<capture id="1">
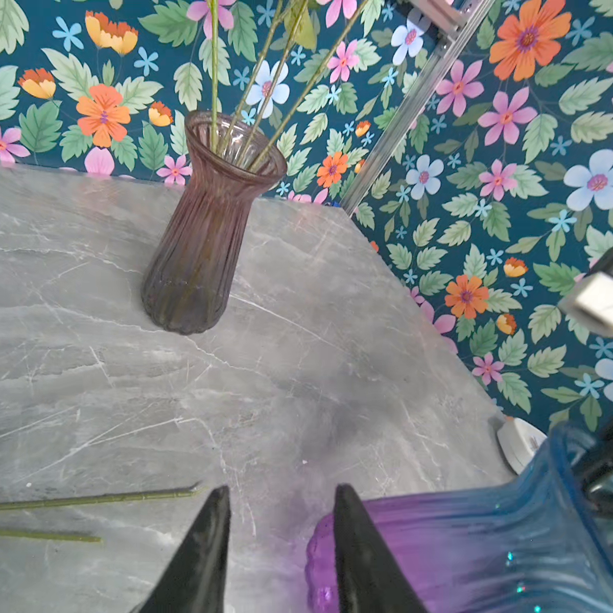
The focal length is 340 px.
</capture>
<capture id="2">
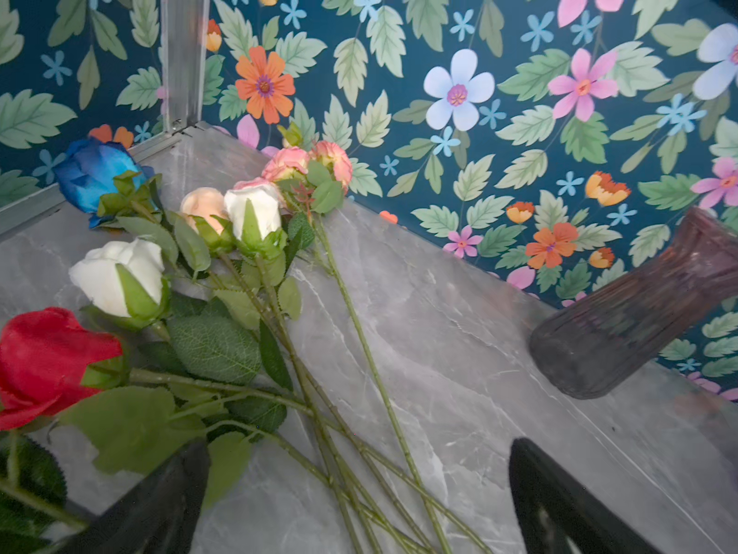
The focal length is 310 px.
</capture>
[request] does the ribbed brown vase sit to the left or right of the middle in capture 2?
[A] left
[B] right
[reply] B
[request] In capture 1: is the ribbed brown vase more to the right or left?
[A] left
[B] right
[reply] A
